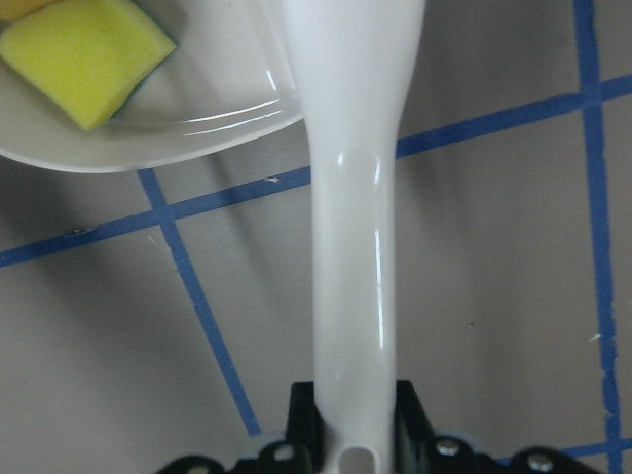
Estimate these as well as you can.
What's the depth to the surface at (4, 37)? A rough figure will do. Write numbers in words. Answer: Two hundred twenty-five millimetres.
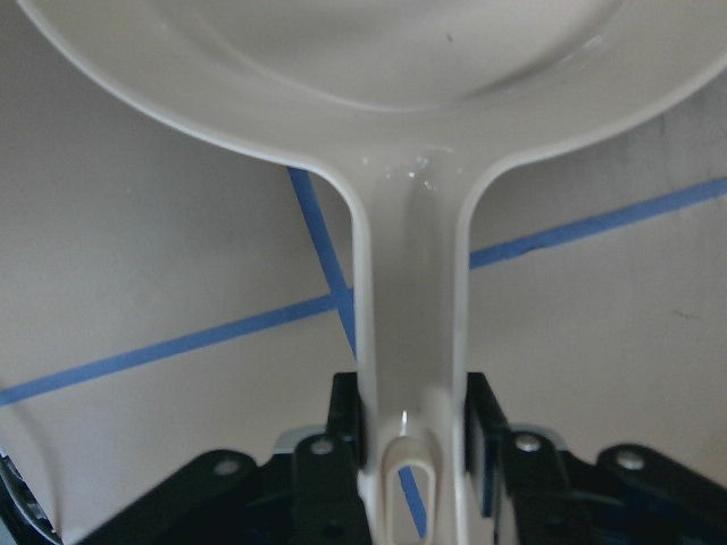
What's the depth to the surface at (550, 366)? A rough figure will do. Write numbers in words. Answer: Three hundred sixteen millimetres.
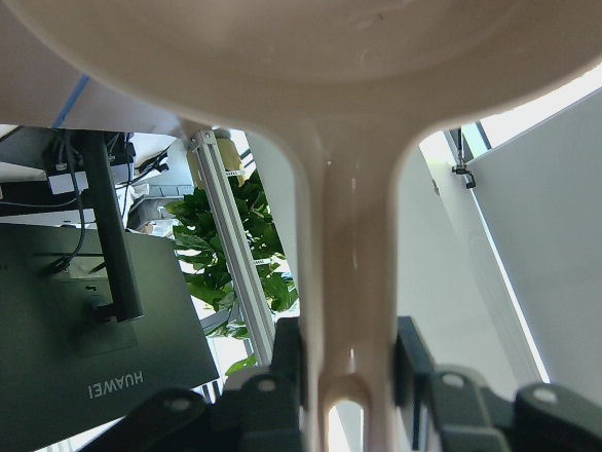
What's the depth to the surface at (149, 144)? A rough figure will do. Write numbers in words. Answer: Nine hundred millimetres.
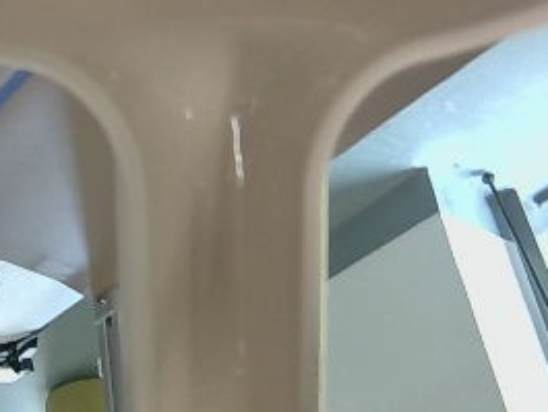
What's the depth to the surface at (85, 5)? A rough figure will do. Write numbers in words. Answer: One hundred seventy-one millimetres.
